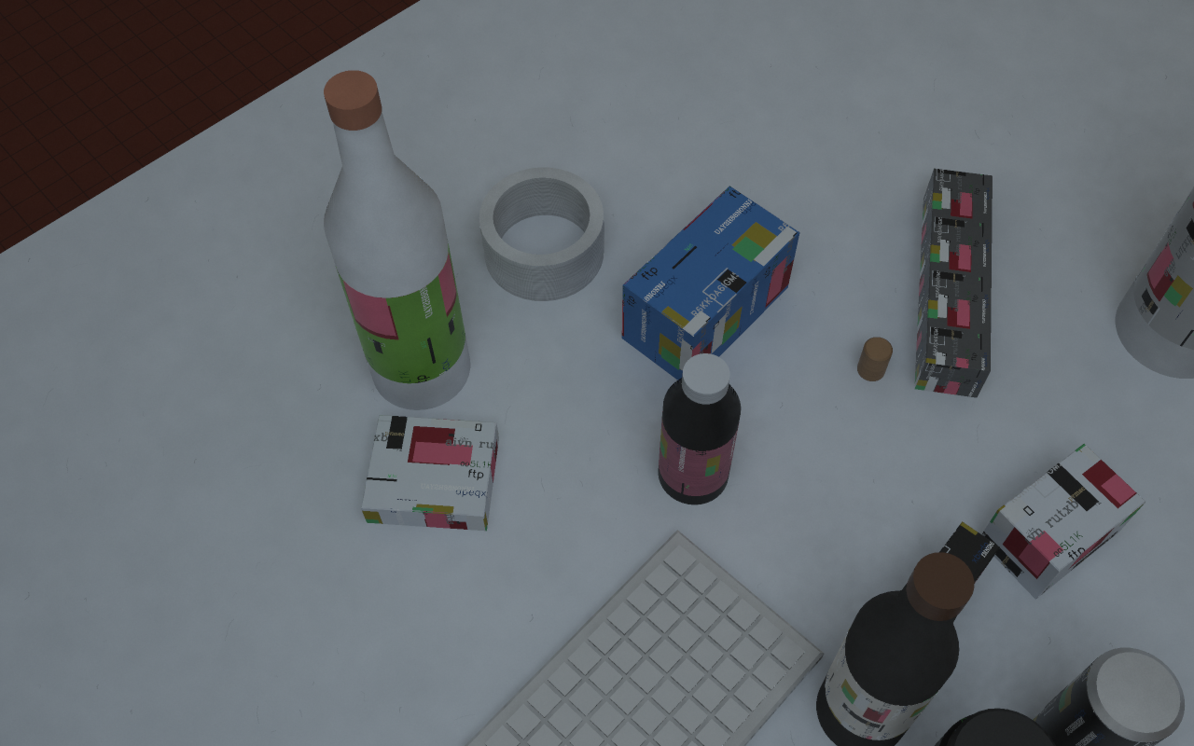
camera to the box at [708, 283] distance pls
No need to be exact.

89cm

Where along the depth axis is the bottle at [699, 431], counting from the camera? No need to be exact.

80cm

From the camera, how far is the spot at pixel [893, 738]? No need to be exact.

76cm

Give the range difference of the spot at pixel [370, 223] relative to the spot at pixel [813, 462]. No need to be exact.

-15cm

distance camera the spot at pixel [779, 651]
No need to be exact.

81cm

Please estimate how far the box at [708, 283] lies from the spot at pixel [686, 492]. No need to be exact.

15cm

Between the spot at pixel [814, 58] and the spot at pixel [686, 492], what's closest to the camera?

The spot at pixel [686, 492]

